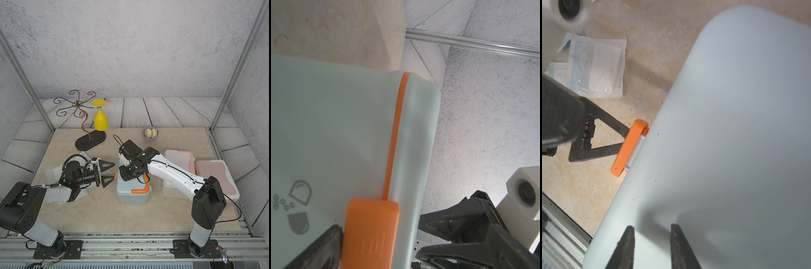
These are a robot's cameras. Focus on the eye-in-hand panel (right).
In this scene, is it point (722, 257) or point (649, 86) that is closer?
point (722, 257)

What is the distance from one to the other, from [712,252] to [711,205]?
25mm

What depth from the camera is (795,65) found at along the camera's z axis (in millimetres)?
86

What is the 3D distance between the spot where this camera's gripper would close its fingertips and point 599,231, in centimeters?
4.3

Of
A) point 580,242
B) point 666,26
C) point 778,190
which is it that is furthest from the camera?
point 580,242

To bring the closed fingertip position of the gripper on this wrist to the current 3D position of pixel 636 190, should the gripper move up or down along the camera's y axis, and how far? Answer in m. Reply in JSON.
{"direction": "up", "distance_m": 0.021}

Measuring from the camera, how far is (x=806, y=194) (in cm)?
8.4

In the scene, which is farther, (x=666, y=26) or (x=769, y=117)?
(x=666, y=26)

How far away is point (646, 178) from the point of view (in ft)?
0.305

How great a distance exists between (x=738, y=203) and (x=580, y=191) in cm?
30.3

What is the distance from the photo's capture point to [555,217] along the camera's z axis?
281mm

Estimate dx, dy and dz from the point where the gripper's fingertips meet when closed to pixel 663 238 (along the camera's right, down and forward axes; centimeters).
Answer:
(0.6, 0.5, -0.1)

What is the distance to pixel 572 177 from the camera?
0.907 ft

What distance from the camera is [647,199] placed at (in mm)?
93

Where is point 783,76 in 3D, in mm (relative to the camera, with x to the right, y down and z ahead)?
(53, -27, 86)

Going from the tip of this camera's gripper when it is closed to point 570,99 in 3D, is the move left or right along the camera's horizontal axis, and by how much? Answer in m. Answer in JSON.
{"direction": "left", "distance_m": 0.025}

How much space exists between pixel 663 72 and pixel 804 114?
20.3 cm

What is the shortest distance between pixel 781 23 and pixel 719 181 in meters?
0.081

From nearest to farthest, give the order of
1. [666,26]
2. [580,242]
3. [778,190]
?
[778,190] → [666,26] → [580,242]

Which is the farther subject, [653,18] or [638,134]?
[653,18]

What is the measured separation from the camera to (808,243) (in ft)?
0.277

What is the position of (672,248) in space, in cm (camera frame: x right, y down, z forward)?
(-0.3, 6.0, 8.3)

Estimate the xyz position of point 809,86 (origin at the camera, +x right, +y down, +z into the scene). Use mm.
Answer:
(63, -21, 85)

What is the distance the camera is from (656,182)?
0.301ft

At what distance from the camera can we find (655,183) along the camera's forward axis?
0.092 metres

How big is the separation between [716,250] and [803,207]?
49mm
